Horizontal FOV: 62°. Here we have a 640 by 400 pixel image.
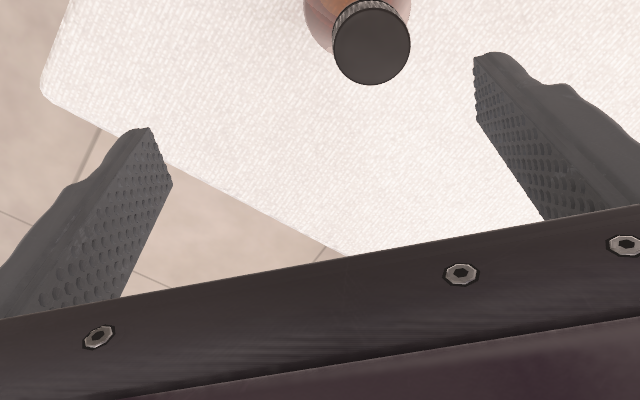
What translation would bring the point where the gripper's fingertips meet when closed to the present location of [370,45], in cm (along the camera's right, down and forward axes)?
(2.1, -3.2, 1.7)

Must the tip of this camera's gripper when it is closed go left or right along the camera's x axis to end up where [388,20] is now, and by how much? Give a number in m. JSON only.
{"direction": "right", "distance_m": 0.028}

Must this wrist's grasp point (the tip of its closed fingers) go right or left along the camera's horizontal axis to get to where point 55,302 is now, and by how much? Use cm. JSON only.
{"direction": "left", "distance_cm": 5.5}

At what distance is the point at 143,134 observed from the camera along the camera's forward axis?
6.99 inches

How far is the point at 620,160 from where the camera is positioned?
10.1 cm

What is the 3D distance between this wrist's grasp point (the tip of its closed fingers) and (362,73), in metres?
0.037

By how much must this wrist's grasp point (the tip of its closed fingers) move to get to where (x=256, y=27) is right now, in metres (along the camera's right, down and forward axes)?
(-0.039, -0.086, 0.161)

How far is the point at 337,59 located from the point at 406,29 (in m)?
0.028

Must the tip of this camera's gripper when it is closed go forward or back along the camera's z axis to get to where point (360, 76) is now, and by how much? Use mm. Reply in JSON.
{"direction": "forward", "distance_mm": 23}

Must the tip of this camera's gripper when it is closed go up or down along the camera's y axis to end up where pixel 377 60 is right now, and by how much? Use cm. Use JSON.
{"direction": "up", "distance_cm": 2.7}

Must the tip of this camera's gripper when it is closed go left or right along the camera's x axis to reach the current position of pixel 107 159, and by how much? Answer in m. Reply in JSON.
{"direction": "left", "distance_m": 0.064}

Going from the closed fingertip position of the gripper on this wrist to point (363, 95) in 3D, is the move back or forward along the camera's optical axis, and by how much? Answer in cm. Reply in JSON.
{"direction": "forward", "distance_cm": 18.5}

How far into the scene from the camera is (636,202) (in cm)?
9.0

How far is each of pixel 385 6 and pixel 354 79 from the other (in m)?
0.029

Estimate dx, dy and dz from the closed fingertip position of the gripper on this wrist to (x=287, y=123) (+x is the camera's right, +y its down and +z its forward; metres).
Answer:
(-0.021, -0.029, 0.195)

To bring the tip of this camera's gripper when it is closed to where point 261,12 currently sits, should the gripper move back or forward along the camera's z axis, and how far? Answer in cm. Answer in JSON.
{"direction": "forward", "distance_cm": 15.6}

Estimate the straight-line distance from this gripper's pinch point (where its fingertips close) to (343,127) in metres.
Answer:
0.200

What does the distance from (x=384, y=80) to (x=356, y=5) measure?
31 mm

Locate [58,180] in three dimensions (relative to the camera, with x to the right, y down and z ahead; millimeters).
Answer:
(-613, -46, 1240)

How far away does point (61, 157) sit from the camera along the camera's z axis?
1.210m
